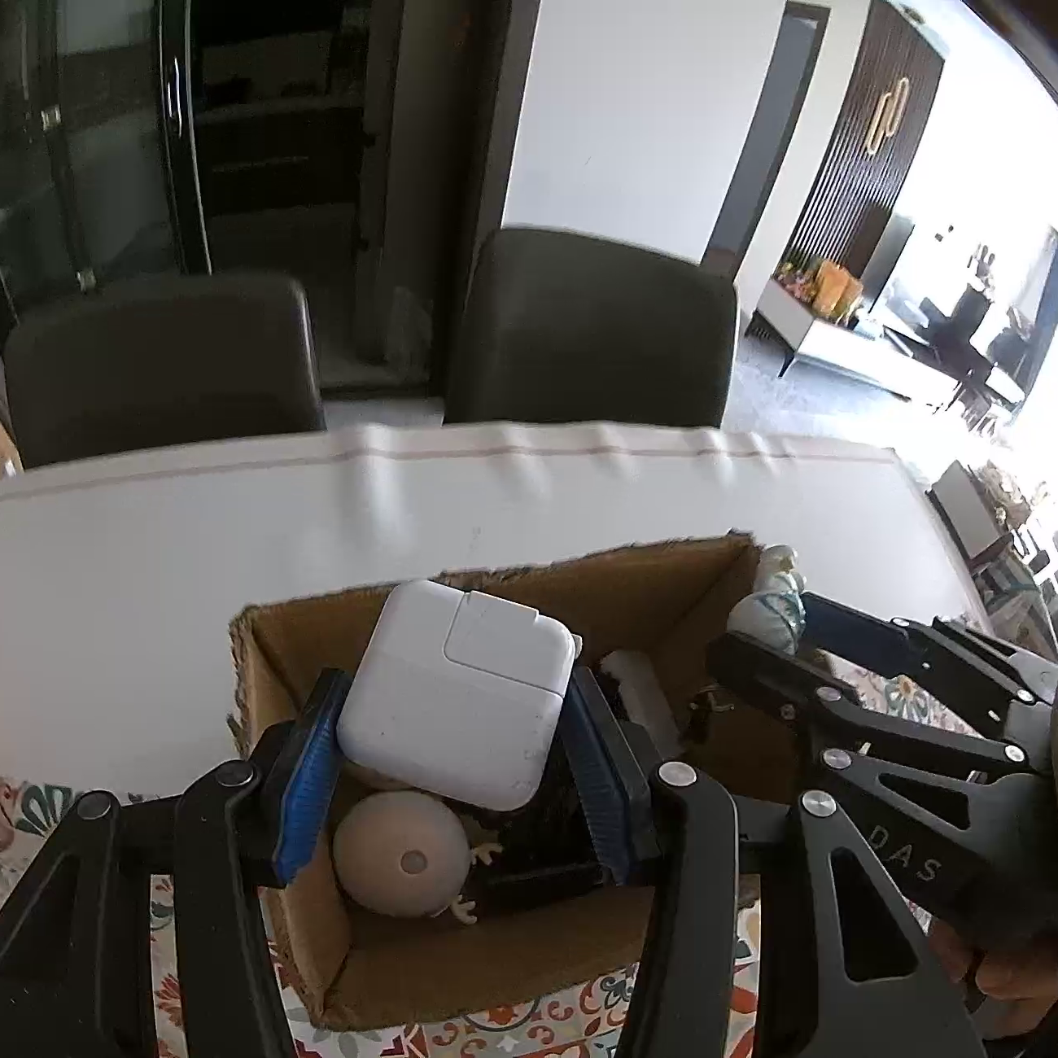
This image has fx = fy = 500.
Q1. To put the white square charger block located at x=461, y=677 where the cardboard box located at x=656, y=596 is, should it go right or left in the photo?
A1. right

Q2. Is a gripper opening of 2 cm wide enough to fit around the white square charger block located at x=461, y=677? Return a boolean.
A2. false

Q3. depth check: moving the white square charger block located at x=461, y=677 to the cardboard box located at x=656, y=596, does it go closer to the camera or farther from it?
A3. farther

